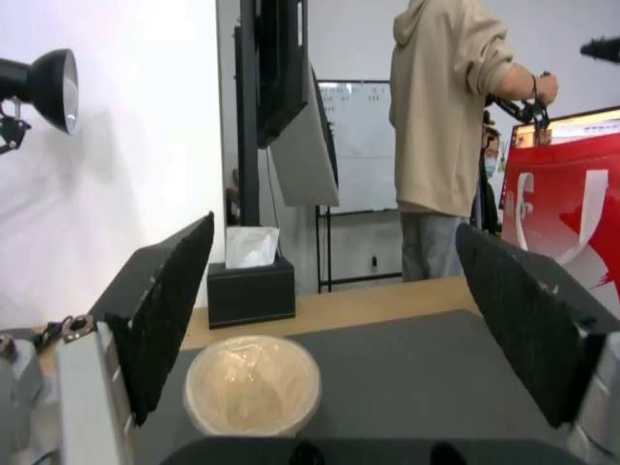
Relative to the camera, the spot at (309, 289) sits at a depth of 3.3 m.
The distance from the camera to the spot at (348, 233) is 3.3 m.
The actual distance between the spot at (461, 66) and the spot at (360, 201) is close to 2.0 m.
Out of the spot at (461, 66) and the spot at (360, 201), closest to the camera is the spot at (461, 66).
